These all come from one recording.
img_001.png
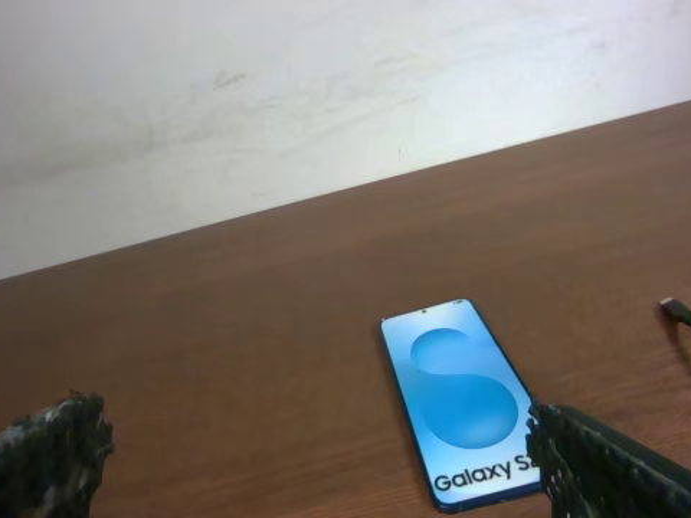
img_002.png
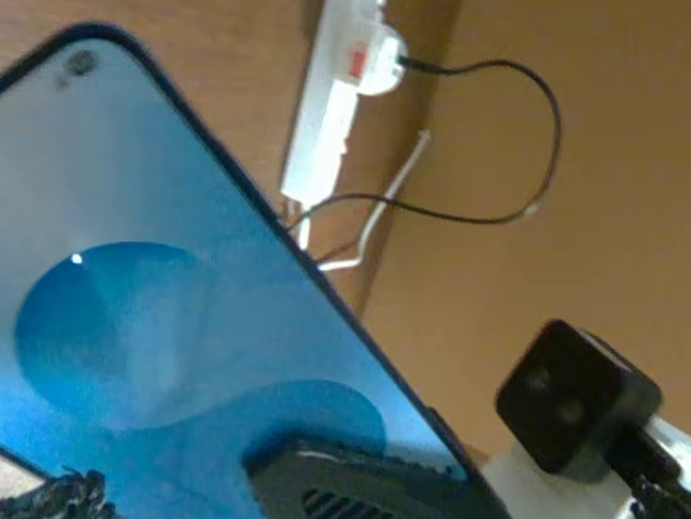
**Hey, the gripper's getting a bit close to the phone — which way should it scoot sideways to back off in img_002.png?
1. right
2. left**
1. right

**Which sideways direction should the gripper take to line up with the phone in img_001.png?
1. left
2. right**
2. right

